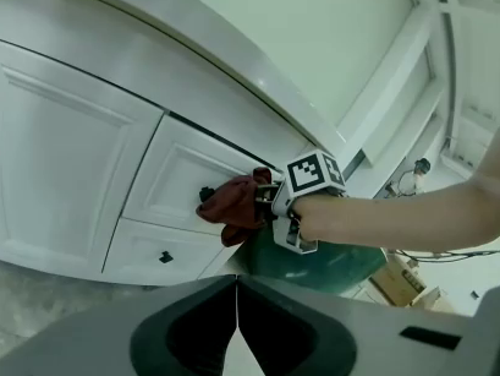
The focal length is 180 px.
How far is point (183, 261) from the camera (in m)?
0.470
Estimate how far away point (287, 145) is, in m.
0.367
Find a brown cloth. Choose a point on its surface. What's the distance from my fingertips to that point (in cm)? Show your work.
Where the fingertips would meet: pixel (243, 273), depth ≈ 11.0 cm
Brown cloth: pixel (232, 203), depth ≈ 36.4 cm
Forward = object depth - fingertip depth = 36.4 - 11.0 = 25.4 cm
Right of the fingertips ≈ -0.4 cm
Down from the fingertips ≈ -2.2 cm
Distance = sqrt(forward^2 + right^2 + down^2) = sqrt(25.4^2 + (-0.4)^2 + (-2.2)^2) = 25.5 cm
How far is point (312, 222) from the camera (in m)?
0.272
